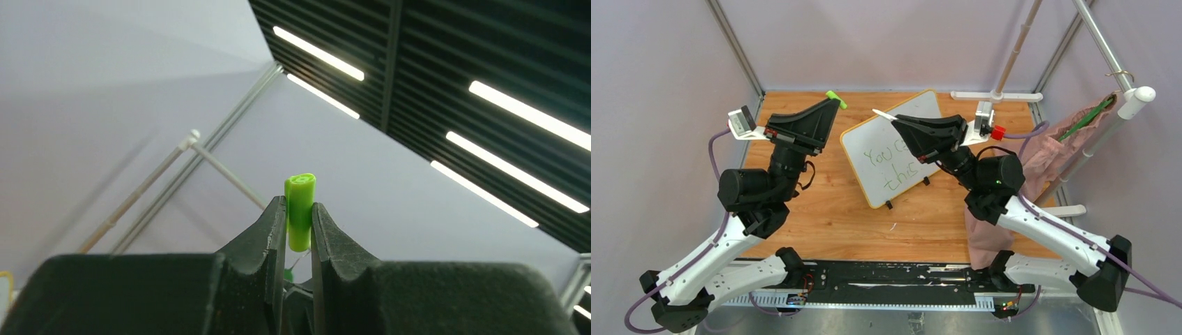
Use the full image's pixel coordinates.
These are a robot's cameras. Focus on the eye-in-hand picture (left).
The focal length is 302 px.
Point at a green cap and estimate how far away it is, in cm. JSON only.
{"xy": [300, 210], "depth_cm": 14.5}
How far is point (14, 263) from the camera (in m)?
0.706
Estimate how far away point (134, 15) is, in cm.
61.6
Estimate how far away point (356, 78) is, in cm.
316.7
